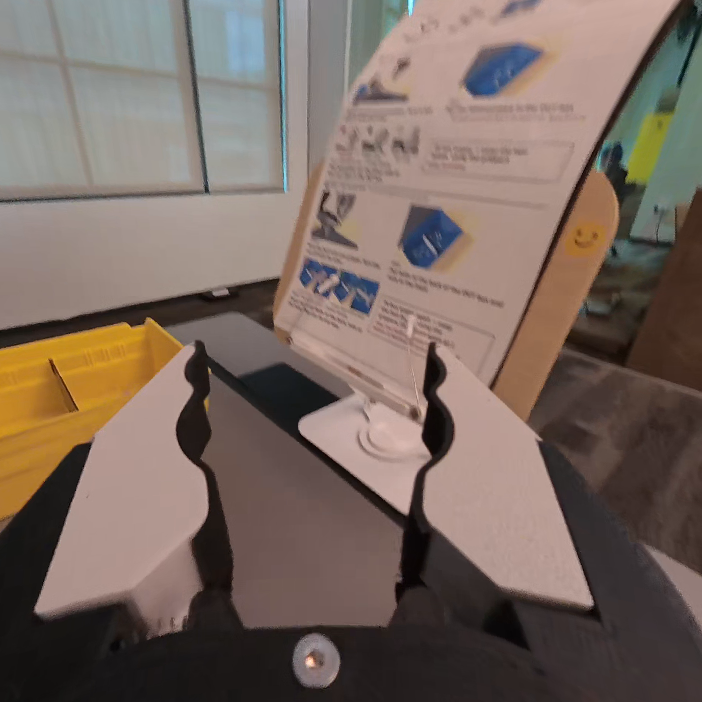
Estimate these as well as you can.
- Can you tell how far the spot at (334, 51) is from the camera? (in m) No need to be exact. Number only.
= 3.1
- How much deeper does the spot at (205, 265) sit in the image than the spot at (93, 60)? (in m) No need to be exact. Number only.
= 0.8
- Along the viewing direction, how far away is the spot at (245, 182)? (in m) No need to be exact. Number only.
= 3.3
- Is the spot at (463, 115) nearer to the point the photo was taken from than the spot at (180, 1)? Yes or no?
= Yes.
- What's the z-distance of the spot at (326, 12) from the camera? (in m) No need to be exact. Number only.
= 3.1
